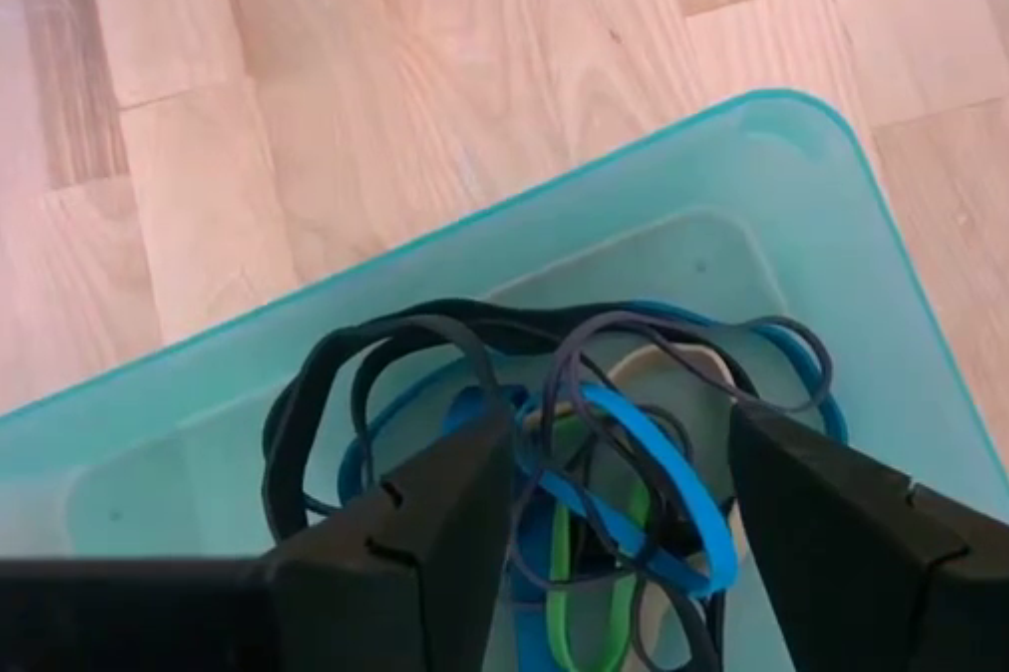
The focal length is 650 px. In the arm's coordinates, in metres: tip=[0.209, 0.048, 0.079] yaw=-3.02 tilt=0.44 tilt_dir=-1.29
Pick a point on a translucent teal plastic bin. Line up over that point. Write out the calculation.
Translucent teal plastic bin: at (724, 222)
Spot straight below the gripper: (620, 410)
Offset right in the image ≈ 0.034 m
Offset up in the image ≈ 0.055 m
Image right, in the arm's axes = (cos(yaw), sin(yaw)) = (cos(-3.02), sin(-3.02)) = (-0.993, -0.121)
Image up, in the arm's axes = (-sin(yaw), cos(yaw)) = (0.121, -0.993)
Move = offset right × image right + offset up × image up = 0.034 × (-0.993, -0.121) + 0.055 × (0.121, -0.993) = (-0.027, -0.059) m
Goal = tip + move = (0.209, 0.048) + (-0.027, -0.059) = (0.182, -0.011) m
Length of the move = √((-0.027)² + (-0.059)²) = 0.065 m
Lined up before moving (within 0.02 m)? 0.065 ≥ 0.02, so no
